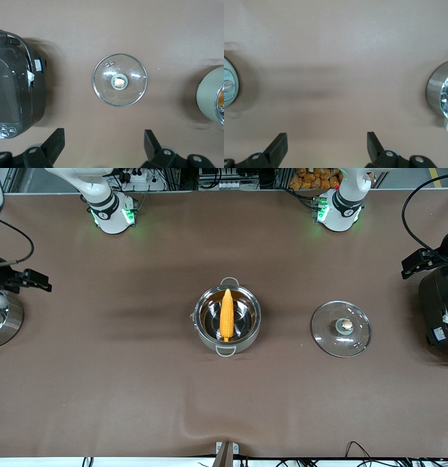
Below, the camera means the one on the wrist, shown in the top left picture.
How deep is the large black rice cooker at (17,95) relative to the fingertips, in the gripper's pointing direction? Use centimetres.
28.3
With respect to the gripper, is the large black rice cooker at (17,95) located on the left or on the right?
left
